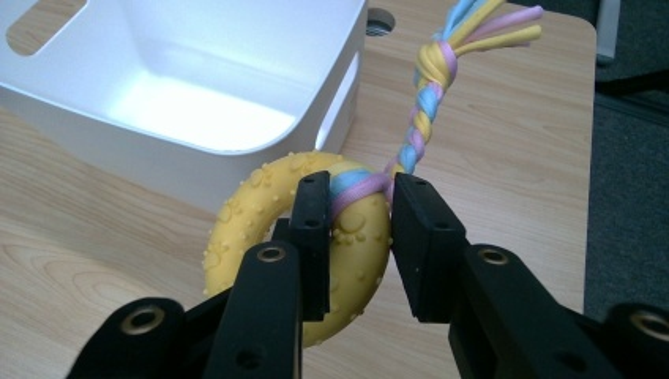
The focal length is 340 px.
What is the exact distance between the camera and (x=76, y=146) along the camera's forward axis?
0.259 m

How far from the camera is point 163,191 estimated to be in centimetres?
30.3

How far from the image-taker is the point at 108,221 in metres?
0.308

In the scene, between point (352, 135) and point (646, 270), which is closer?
point (352, 135)

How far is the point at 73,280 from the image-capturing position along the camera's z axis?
28.7 centimetres

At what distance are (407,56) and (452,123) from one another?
0.101 metres

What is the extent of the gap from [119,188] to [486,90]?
384 mm

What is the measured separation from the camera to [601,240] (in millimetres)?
997

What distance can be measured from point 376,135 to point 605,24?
1517mm

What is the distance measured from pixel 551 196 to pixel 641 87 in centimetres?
121.7

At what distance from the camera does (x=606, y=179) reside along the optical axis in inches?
42.46

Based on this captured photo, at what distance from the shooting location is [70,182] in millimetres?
326

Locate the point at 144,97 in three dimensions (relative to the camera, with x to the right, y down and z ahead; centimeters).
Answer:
(-20.3, -9.8, 36.5)

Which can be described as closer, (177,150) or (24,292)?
(177,150)

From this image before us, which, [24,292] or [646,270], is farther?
[646,270]

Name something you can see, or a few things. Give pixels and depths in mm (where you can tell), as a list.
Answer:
- white plastic bin [70, 111]: 177 mm
- yellow knobbly ring toy [261, 213]

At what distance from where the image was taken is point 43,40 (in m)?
0.410

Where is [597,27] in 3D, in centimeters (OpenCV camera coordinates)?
(101.8, -62.5, 131.7)
